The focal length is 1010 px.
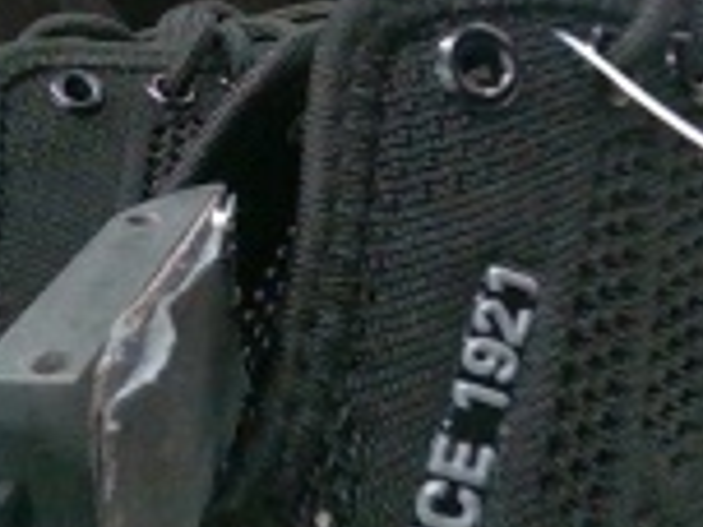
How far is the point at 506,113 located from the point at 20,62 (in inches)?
4.26

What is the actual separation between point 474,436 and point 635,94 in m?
0.045

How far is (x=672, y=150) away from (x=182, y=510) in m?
0.072

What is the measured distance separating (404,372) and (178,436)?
31mm

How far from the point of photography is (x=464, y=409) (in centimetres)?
10.6

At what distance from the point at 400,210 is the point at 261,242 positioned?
0.016 m

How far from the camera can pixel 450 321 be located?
4.23 inches

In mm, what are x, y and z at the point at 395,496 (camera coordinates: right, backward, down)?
(5, -105, 24)

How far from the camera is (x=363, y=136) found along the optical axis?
0.107 m

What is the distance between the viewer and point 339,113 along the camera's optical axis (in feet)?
0.349

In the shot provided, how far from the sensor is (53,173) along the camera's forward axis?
0.180 metres

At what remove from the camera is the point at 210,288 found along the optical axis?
8.9cm

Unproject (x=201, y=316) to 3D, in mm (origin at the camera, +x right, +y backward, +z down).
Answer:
(-12, -88, 4)

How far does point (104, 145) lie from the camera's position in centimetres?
18.3

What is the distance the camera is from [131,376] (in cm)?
7.6

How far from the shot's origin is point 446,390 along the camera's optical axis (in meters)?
0.106

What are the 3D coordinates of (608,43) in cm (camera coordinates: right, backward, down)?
(3.1, -11.6, -2.6)

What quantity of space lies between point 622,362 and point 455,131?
0.032m
